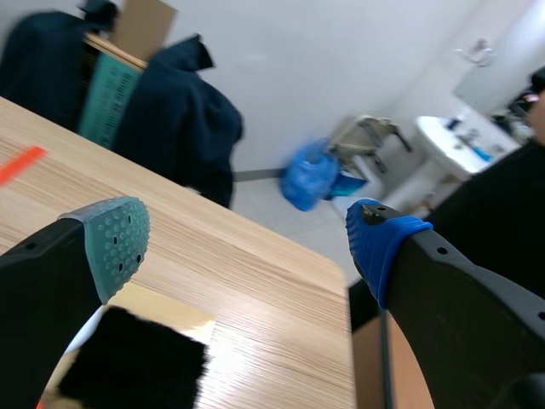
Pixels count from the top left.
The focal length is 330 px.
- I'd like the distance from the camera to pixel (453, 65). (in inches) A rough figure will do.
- 83in
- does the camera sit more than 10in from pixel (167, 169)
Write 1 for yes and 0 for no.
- 1
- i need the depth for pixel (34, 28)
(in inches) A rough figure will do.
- 22in
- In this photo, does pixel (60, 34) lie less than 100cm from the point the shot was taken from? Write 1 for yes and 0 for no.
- 1
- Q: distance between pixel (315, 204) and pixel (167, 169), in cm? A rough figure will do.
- 154cm
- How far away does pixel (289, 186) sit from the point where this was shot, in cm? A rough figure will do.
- 202cm
